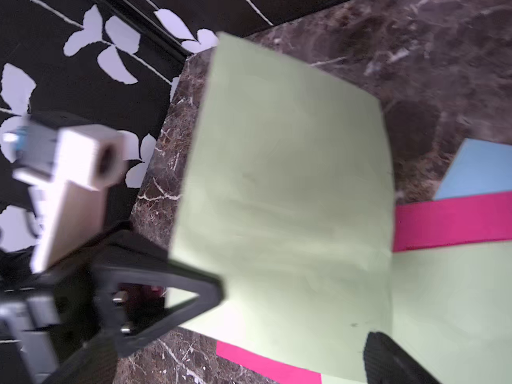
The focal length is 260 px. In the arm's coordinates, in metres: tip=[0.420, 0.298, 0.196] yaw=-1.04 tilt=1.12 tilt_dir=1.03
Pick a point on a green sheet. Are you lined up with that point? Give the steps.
Green sheet: at (290, 313)
Spot straight below the gripper: (356, 338)
Error right in the picture ≈ -0.025 m
Error up in the picture ≈ 0.012 m
Picture right, in the arm's axes = (cos(yaw), sin(yaw)) = (cos(-1.04), sin(-1.04)) = (0.506, -0.862)
Picture up, in the arm's axes = (-sin(yaw), cos(yaw)) = (0.862, 0.506)
Move = error right * picture right + error up * picture up = -0.025 * (0.506, -0.862) + 0.012 * (0.862, 0.506) = (-0.002, 0.028) m
Goal = tip + move = (0.420, 0.298) + (-0.002, 0.028) = (0.418, 0.326) m
Length of the move = sqrt((-0.002)^2 + 0.028^2) = 0.028 m
Lined up (within 0.02 m)? 0.028 >= 0.02, so no
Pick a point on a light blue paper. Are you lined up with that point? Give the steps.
Light blue paper: at (492, 168)
Spot straight below the gripper: (356, 338)
Error right in the picture ≈ 0.090 m
Error up in the picture ≈ 0.108 m
Picture right, in the arm's axes = (cos(yaw), sin(yaw)) = (cos(-1.04), sin(-1.04)) = (0.506, -0.862)
Picture up, in the arm's axes = (-sin(yaw), cos(yaw)) = (0.862, 0.506)
Move = error right * picture right + error up * picture up = 0.090 * (0.506, -0.862) + 0.108 * (0.862, 0.506) = (0.139, -0.023) m
Goal = tip + move = (0.420, 0.298) + (0.139, -0.023) = (0.559, 0.275) m
Length of the move = sqrt(0.139^2 + (-0.023)^2) = 0.141 m
Lined up (within 0.02 m)? 0.141 >= 0.02, so no
